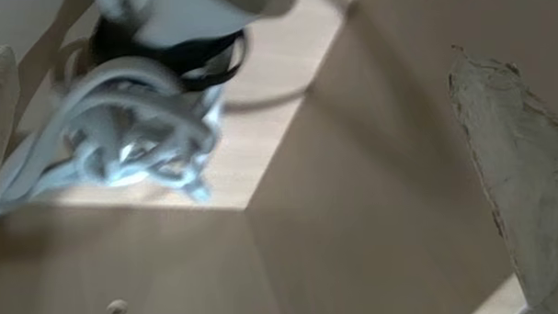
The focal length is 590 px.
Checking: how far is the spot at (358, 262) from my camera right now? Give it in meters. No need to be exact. The spot at (358, 262) sits about 0.22 m away.
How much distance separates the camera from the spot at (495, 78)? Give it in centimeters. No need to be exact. It's 12 cm away.
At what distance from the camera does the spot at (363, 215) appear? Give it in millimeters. I'd say 221 mm.
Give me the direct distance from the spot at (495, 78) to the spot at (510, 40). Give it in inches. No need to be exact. My estimate is 2 in.
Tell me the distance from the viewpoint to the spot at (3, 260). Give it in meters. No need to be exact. Roughly 0.24 m from the viewpoint.
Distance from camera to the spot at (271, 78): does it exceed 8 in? yes
